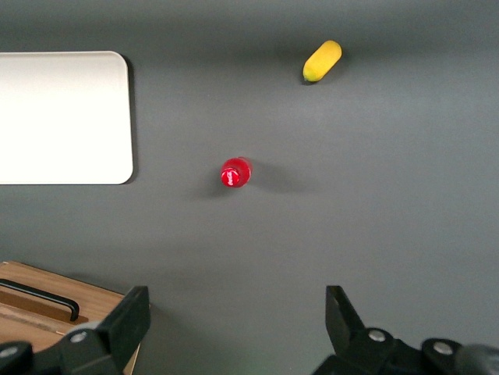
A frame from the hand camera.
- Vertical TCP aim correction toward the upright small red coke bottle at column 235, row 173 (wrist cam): Up.
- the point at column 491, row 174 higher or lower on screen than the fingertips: Higher.
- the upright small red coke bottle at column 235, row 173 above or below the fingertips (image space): Above.
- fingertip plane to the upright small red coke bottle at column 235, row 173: 11.9 inches.
